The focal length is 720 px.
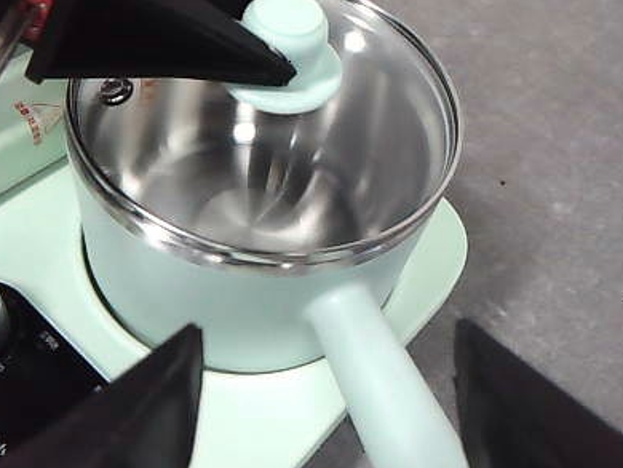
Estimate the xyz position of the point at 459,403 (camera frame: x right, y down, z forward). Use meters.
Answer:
(0.024, 0.027, 0.119)

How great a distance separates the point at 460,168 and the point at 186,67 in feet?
0.931

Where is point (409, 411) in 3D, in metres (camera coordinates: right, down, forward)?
(0.033, 0.059, 0.246)

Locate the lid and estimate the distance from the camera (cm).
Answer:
(347, 134), 33.4 cm

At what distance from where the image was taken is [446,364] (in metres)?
0.398

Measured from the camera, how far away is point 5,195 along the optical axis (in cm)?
34.7

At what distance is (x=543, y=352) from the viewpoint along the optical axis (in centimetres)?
41.1

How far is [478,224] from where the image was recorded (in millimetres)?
457

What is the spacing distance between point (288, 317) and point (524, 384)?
0.592ft

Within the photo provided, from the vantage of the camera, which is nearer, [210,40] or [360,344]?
[210,40]

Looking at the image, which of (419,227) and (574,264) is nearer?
(419,227)

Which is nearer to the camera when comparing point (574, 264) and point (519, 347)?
point (519, 347)

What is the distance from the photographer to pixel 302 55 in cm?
25.6

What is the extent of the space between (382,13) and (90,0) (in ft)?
0.494

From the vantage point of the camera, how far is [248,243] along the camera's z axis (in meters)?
0.353

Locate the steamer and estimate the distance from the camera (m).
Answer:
[173, 304], 0.278 m

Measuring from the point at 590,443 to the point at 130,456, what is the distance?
0.177 ft

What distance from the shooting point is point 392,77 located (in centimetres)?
31.8

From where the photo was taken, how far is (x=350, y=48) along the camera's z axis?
0.323 meters
